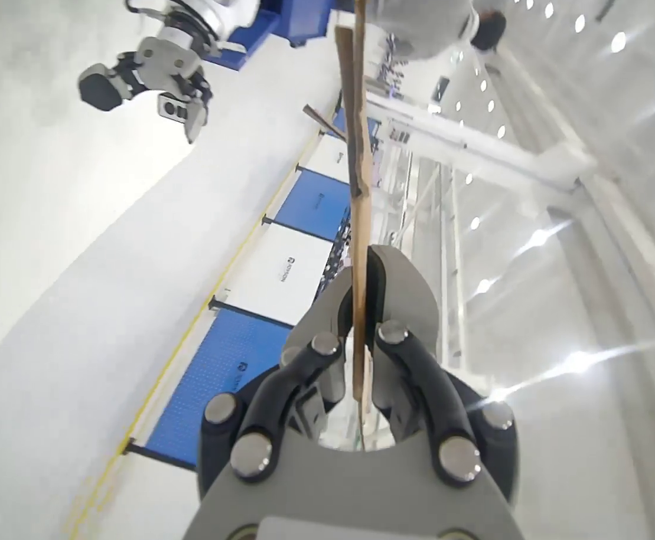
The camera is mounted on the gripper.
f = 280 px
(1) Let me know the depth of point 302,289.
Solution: Approximately 391.9 cm
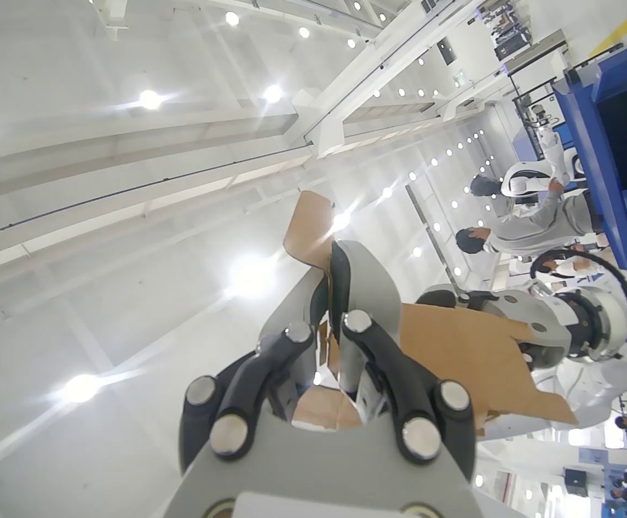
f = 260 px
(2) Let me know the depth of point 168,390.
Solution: Approximately 331.9 cm
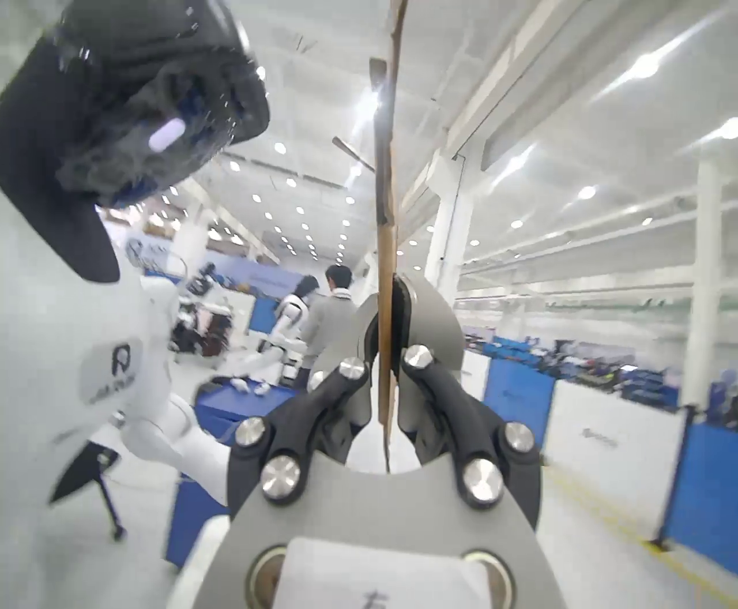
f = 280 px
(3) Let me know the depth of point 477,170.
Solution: Approximately 470.5 cm
